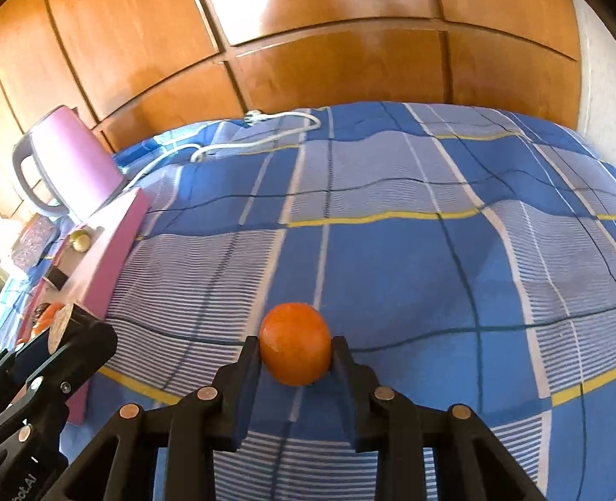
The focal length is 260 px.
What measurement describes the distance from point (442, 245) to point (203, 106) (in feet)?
1.647

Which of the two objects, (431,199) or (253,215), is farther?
(253,215)

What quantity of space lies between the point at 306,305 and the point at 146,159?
0.583 m

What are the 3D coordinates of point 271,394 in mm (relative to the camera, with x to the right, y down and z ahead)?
(-18, 73, 119)

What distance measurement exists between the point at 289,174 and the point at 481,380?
0.255m

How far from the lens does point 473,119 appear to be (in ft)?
1.035

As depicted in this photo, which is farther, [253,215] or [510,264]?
[253,215]

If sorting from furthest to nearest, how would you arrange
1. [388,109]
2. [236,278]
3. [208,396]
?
[388,109], [236,278], [208,396]

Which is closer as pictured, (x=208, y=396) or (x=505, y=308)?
(x=208, y=396)

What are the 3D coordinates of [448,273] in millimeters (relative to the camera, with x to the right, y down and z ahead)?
(89, 13, 149)

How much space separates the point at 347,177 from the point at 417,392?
0.203 meters

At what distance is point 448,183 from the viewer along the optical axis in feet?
0.708

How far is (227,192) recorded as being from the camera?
282mm

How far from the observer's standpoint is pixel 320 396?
114 millimetres

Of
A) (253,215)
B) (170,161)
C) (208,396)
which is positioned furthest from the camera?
(170,161)

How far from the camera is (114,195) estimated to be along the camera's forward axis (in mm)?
391

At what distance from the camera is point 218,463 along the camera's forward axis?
94 millimetres

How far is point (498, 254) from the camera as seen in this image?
0.476ft

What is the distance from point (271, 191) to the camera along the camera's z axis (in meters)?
0.264

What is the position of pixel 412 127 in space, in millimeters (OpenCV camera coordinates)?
(142, -168, 309)

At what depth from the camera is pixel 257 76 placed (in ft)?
1.324

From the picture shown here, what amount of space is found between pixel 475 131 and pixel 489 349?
0.312 metres

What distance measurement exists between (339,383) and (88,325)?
111 millimetres
